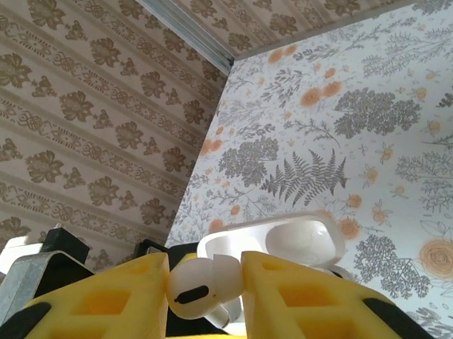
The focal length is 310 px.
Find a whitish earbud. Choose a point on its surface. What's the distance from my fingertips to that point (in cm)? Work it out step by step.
Where the fingertips would meet: at (205, 266), depth ≈ 9.3 cm
Whitish earbud: at (201, 283), depth ≈ 8.4 cm
Ahead = object depth - fingertip depth = 8.4 - 9.3 = -0.9 cm
Right of the fingertips ≈ -0.1 cm
Down from the fingertips ≈ 0.1 cm
Straight-line distance = √(ahead² + right² + down²) = √((-0.9)² + (-0.1)² + 0.1²) = 0.9 cm
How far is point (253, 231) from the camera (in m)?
0.123
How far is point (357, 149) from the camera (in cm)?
45.8
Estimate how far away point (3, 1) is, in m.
0.582
